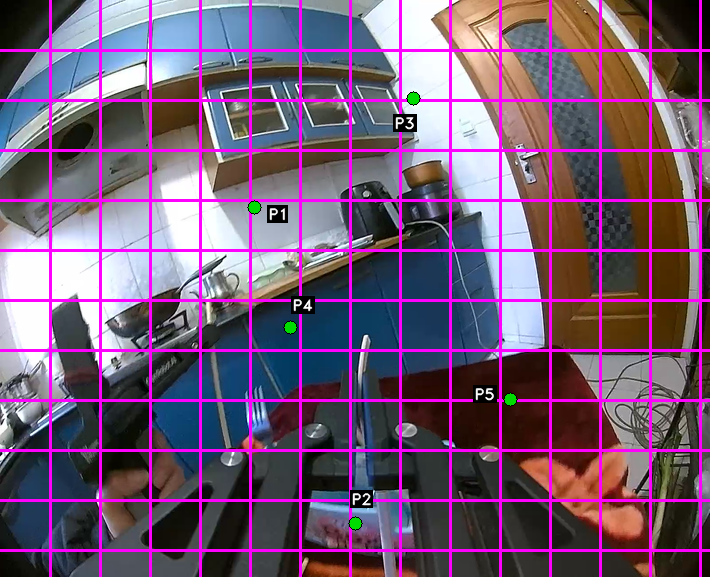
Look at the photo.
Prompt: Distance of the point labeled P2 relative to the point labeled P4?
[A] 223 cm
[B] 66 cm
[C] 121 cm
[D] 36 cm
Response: [B] 66 cm

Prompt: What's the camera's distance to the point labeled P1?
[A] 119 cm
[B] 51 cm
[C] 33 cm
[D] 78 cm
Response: [A] 119 cm

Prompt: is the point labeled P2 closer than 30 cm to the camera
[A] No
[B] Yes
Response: [B] Yes

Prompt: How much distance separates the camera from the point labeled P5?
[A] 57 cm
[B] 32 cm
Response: [B] 32 cm

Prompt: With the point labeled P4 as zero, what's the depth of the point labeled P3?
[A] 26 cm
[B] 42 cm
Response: [B] 42 cm

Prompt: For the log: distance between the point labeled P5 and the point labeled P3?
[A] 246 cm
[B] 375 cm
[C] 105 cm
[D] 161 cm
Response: [D] 161 cm

